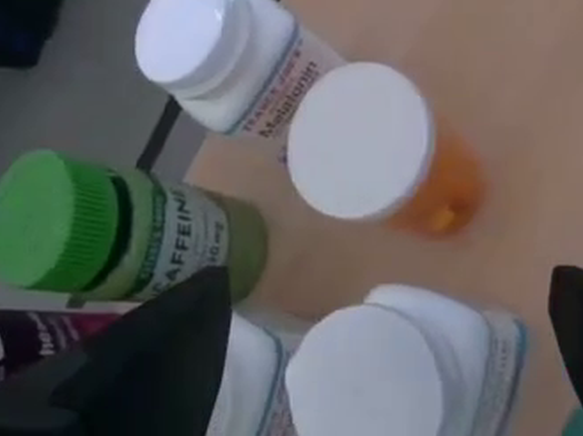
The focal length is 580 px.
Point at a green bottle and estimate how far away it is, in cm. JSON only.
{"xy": [105, 234], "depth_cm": 17.5}
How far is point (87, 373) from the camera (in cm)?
6.6
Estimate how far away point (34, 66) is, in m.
2.116
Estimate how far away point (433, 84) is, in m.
0.224
